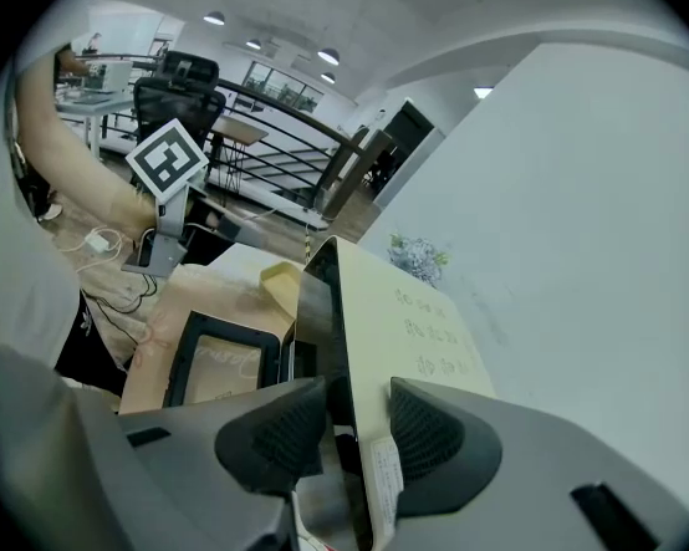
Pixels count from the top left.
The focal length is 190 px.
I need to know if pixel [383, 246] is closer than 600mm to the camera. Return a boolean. false
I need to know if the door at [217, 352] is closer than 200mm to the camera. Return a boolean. false
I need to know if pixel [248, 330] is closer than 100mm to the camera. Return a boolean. false
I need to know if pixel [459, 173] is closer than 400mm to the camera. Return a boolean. false
